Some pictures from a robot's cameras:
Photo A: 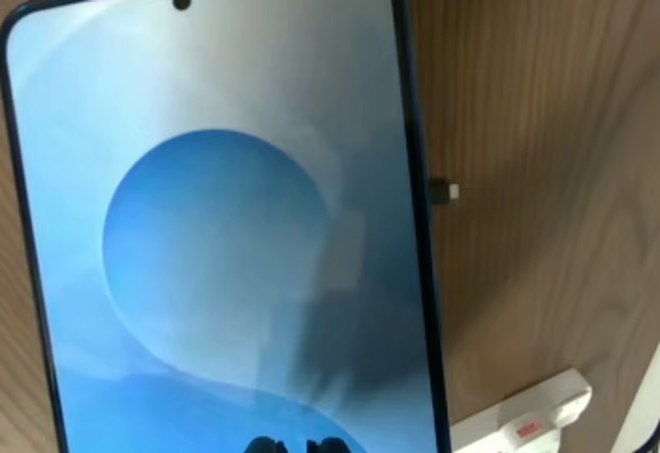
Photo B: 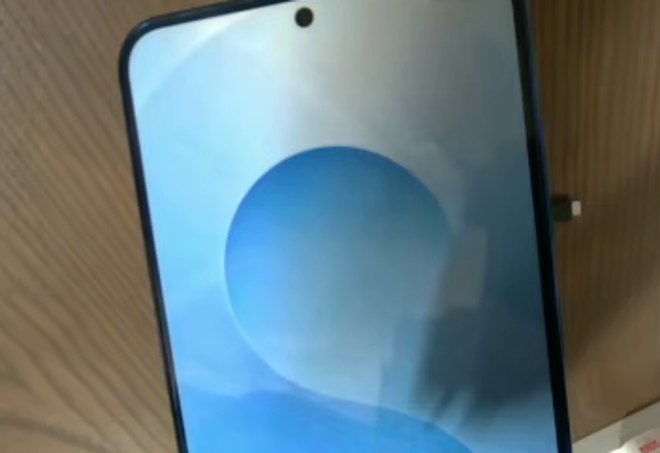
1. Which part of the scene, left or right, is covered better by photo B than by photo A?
Left.
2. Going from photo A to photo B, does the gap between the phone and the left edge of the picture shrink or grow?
Grow.
